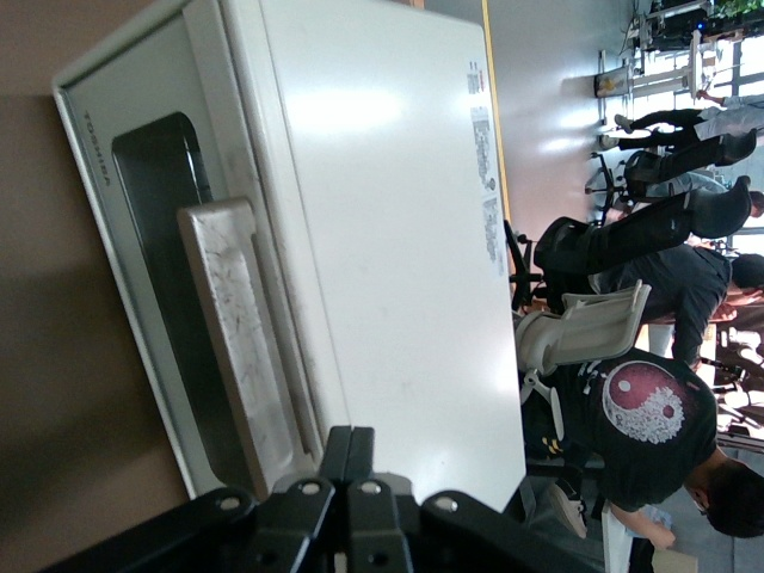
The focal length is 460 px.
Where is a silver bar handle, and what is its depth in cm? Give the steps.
Pixel: (245, 345)
Edge pixels: (216, 355), (274, 340)
Size in the image = sqrt((274 - 216)^2 + (355 - 340)^2) = 60 px
Actual size ≈ 2.4 cm
Depth = focal length * actual size / size in the image = 460 * 2.4 / 60 = 18.4 cm
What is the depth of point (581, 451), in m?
1.685
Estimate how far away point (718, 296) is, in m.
1.846
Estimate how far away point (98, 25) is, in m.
0.311
